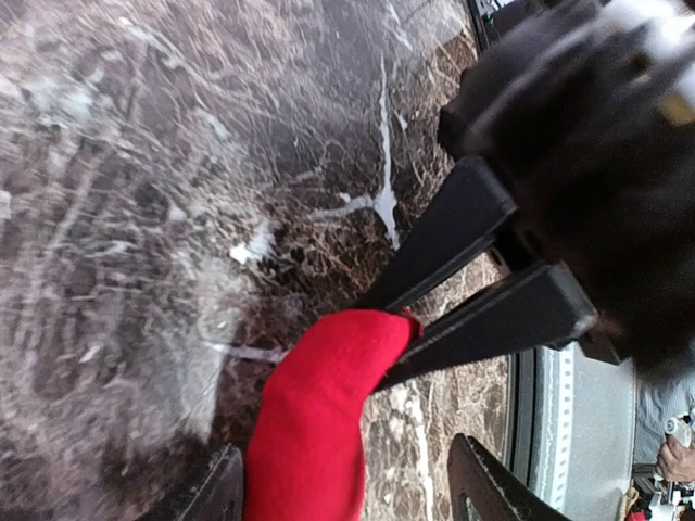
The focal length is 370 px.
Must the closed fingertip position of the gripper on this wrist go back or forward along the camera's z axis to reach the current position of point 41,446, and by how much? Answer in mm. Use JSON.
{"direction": "back", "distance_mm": 23}

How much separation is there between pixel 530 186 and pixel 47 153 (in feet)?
0.443

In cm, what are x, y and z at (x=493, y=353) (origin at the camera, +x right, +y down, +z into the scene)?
(4.0, 2.4, 8.9)

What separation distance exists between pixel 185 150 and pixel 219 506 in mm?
106

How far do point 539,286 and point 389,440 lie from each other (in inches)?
3.71

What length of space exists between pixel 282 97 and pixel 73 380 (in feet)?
0.426

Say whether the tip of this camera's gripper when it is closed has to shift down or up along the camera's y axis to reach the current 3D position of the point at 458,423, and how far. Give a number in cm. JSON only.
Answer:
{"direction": "down", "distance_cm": 2.8}

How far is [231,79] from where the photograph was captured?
5.17 inches

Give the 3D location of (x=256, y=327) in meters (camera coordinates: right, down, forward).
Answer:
(-0.026, 0.021, 0.118)

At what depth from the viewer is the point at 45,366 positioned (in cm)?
7.6

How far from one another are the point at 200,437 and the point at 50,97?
0.118m

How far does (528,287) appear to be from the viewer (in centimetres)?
8.4

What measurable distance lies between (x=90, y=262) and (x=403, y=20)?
0.251m

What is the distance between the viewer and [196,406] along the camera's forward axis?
0.329ft

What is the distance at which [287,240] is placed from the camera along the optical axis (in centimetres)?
13.2

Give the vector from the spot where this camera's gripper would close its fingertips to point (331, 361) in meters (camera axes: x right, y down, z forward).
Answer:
(-0.004, -0.028, 0.003)

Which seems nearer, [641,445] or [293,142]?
[293,142]

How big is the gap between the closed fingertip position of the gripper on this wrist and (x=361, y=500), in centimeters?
1.6

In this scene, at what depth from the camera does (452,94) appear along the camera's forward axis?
238 mm

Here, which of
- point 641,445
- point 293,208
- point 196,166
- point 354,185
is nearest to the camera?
point 196,166

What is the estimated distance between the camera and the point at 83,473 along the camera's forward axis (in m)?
0.074

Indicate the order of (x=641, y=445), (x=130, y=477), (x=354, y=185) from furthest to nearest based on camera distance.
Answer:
(x=641, y=445) → (x=354, y=185) → (x=130, y=477)

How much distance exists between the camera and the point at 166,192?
0.356 ft

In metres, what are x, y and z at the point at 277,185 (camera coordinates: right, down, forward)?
(-0.022, -0.028, 0.135)

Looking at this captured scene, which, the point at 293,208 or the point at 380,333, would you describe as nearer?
the point at 380,333

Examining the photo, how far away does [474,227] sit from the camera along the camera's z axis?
91mm

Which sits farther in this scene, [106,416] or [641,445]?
[641,445]
